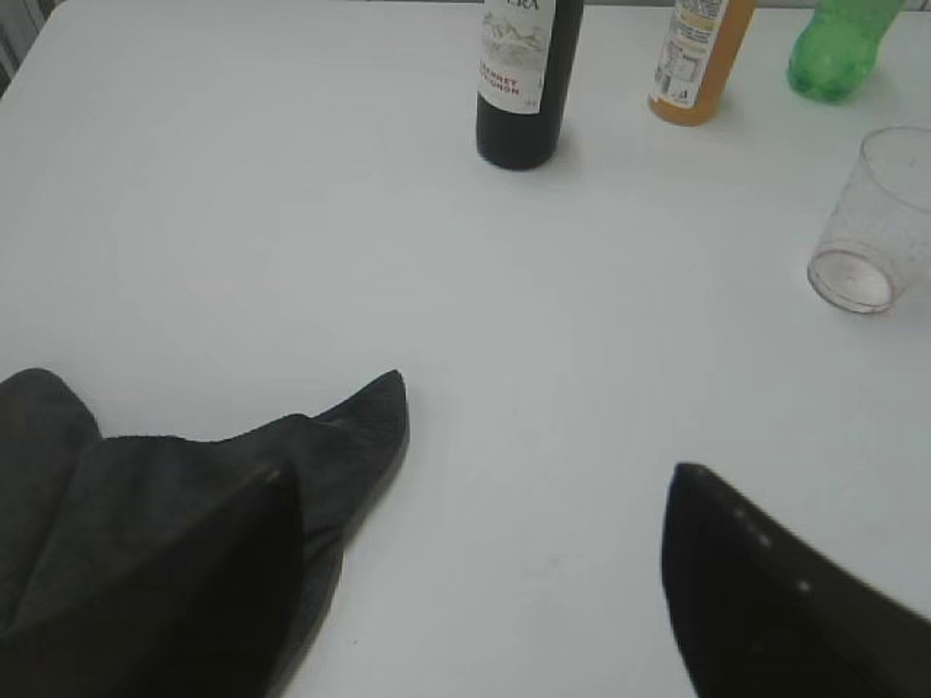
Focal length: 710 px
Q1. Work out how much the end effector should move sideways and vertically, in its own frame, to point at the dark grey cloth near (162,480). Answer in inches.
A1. left 5.1 / down 3.6

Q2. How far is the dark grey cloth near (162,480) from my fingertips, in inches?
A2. 8.7

